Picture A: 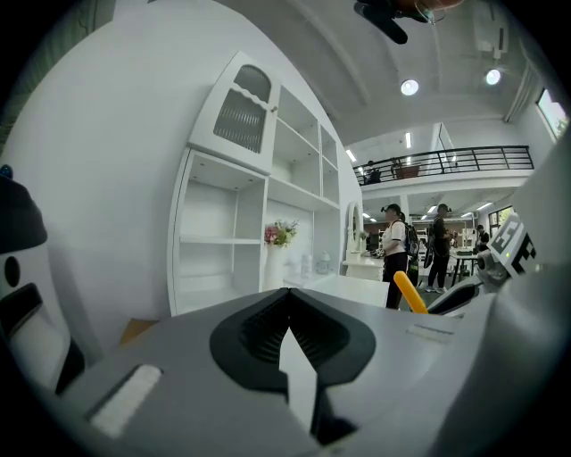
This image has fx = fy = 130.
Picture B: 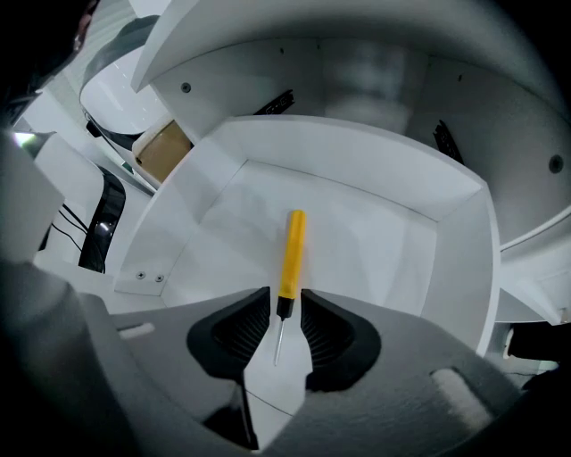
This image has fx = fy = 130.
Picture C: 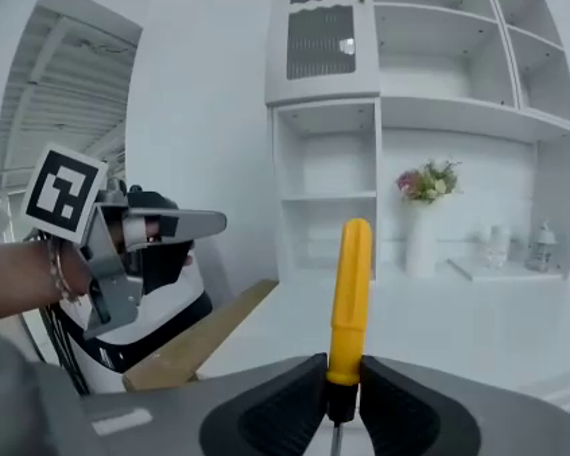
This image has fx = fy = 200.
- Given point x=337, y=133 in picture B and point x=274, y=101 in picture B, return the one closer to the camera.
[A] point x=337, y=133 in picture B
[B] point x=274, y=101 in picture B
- [A] point x=337, y=133 in picture B
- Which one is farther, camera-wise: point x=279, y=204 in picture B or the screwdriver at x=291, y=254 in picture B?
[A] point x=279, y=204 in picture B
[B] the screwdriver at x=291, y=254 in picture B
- [A] point x=279, y=204 in picture B
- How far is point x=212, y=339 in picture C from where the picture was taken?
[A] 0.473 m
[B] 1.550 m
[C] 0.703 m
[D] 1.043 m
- [A] 0.473 m
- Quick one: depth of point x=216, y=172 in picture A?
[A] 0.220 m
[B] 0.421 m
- [B] 0.421 m
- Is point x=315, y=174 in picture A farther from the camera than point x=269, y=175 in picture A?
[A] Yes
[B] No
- [A] Yes
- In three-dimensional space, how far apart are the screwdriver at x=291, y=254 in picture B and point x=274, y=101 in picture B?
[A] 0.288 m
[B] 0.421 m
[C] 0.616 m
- [A] 0.288 m
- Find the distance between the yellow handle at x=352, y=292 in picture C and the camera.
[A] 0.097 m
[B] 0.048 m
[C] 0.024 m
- [A] 0.097 m
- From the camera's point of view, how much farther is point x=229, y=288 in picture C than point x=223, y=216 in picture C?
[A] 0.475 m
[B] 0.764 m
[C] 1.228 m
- [B] 0.764 m
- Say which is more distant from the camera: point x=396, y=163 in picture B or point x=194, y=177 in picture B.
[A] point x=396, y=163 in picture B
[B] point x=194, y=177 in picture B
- [B] point x=194, y=177 in picture B
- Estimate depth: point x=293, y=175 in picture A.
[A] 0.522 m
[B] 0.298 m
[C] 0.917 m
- [C] 0.917 m
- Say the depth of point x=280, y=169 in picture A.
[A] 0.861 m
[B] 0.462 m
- [A] 0.861 m
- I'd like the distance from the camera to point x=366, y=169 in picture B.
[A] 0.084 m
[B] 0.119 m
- [B] 0.119 m
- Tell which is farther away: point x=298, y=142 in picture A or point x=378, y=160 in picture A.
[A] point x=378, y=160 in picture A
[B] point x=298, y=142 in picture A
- [A] point x=378, y=160 in picture A
